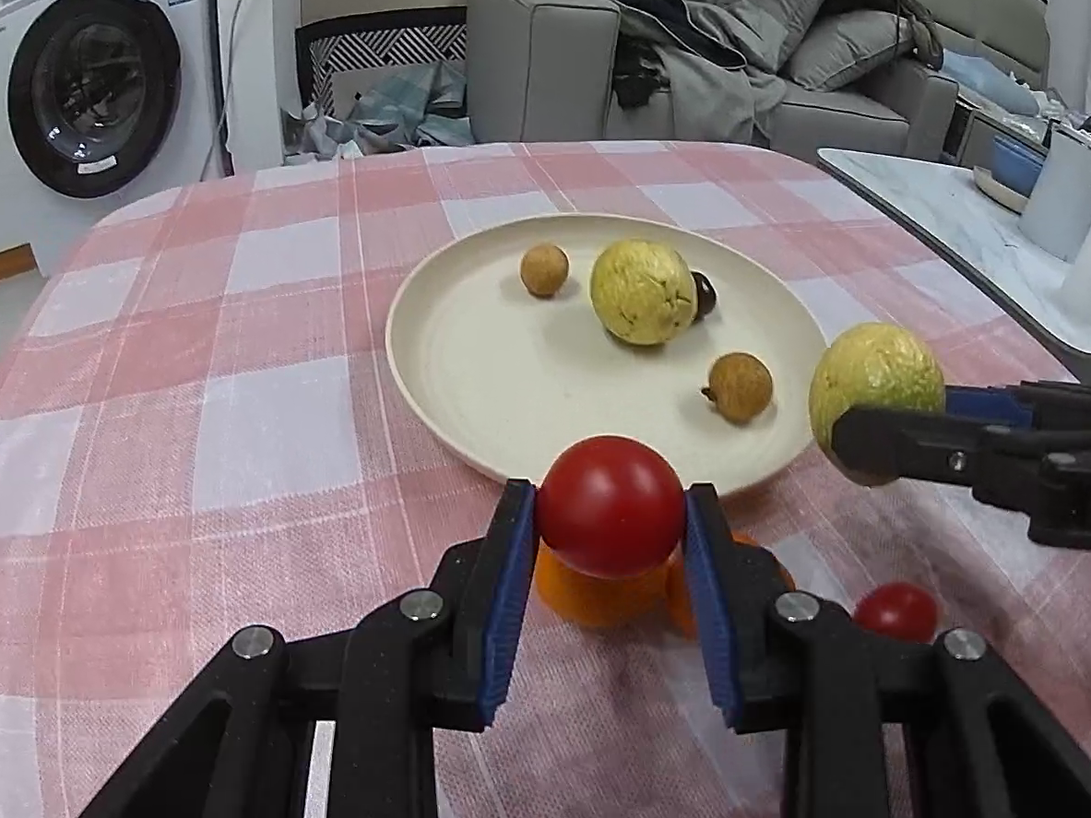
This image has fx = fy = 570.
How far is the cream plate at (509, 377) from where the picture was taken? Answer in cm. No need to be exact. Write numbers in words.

twenty-four centimetres

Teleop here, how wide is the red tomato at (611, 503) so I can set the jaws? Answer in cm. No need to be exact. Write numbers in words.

three centimetres

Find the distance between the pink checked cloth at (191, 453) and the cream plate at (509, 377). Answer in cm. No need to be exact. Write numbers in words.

fourteen centimetres

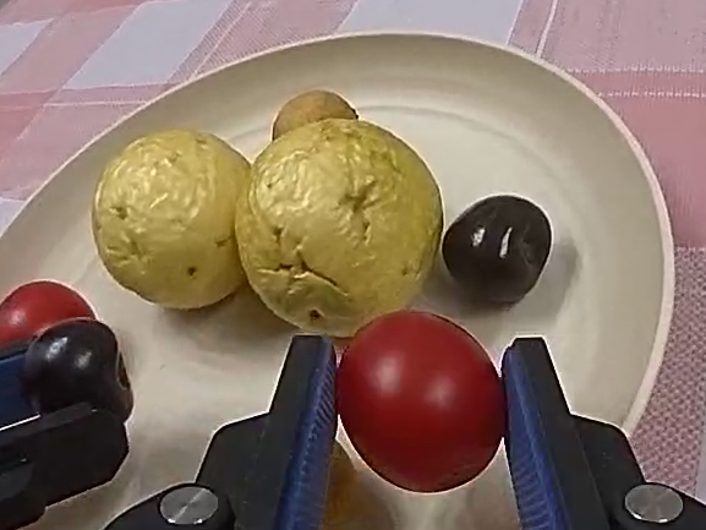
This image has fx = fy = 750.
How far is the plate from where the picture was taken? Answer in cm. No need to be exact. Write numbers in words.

twenty-one centimetres

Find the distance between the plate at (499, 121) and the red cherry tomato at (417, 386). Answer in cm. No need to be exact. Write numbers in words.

eleven centimetres

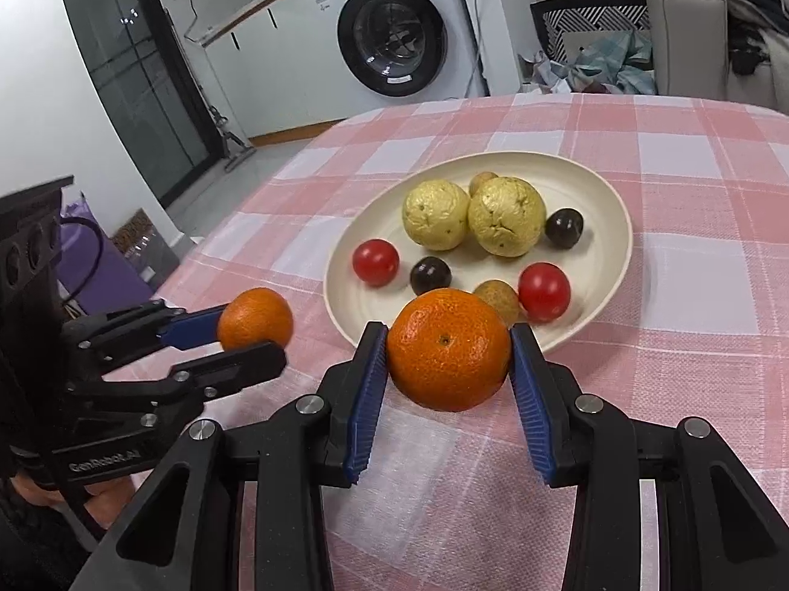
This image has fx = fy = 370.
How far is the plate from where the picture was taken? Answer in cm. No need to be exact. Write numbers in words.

twenty-one centimetres

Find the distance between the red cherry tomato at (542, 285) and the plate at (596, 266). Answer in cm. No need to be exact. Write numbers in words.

five centimetres

